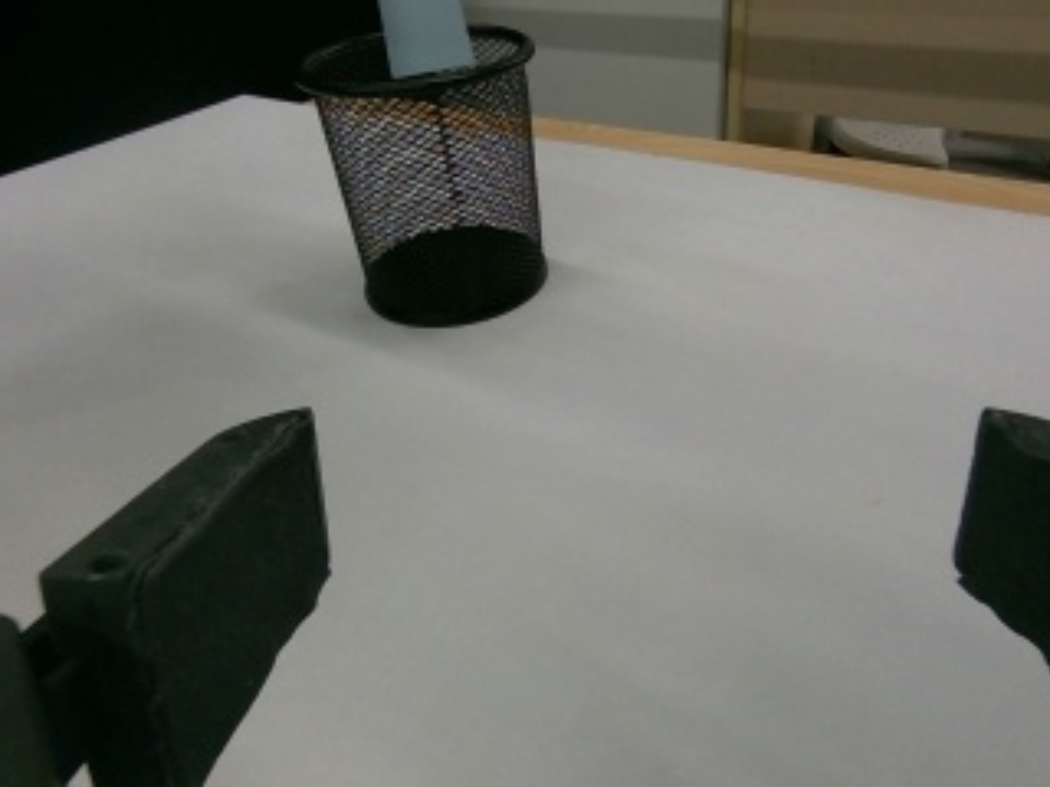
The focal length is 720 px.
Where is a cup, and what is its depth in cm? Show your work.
Pixel: (441, 181)
Opposite edges: (417, 76), (436, 327)
Size in the image = √((436 − 417)² + (327 − 76)²) = 252 px
Actual size ≈ 9.7 cm
Depth = focal length × actual size ÷ size in the image = 720 × 9.7 ÷ 252 = 27.7 cm
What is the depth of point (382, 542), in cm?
20.5
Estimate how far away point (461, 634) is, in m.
0.18
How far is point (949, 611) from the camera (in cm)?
17.4
